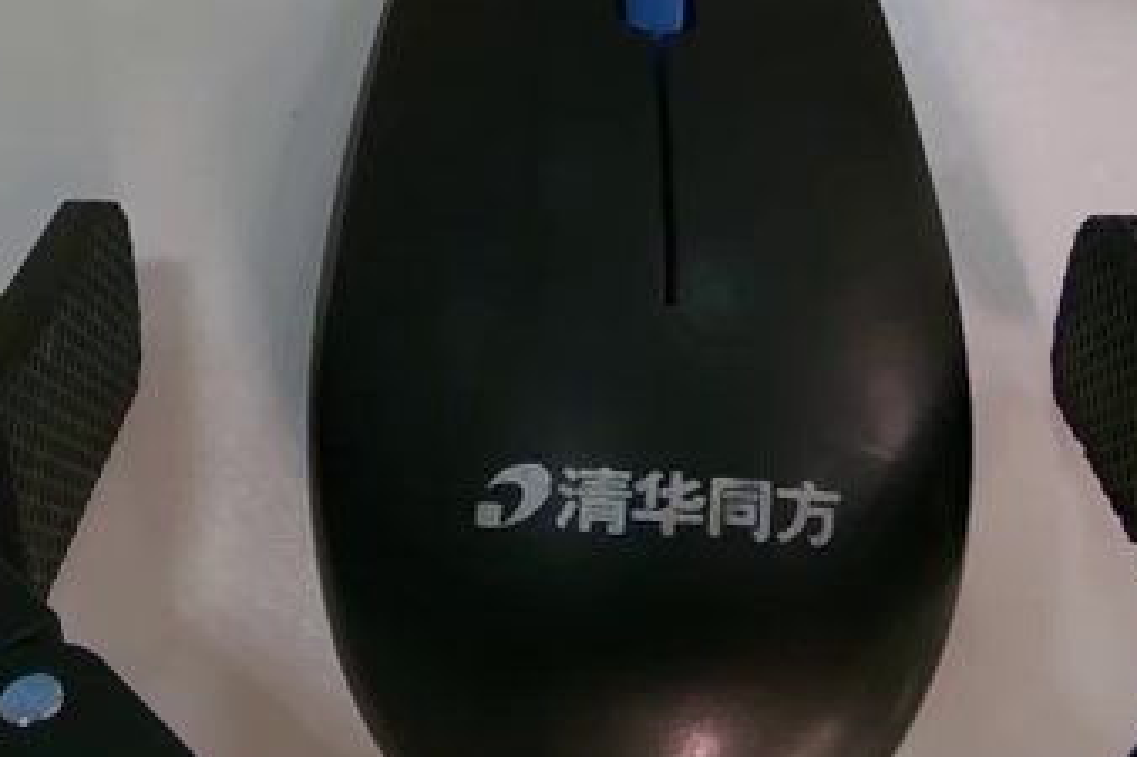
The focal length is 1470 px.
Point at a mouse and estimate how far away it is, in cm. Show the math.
Position in the image: (644, 391)
Opposite edges: (315, 371), (964, 341)
Size in the image = sqrt((964 - 315)**2 + (371 - 341)**2) = 650 px
Real size ~ 6.1 cm
Depth = focal length * real size / size in the image = 1470 * 6.1 / 650 = 13.8 cm
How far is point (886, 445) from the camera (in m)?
0.128
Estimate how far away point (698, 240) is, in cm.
13.6
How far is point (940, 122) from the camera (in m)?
0.187
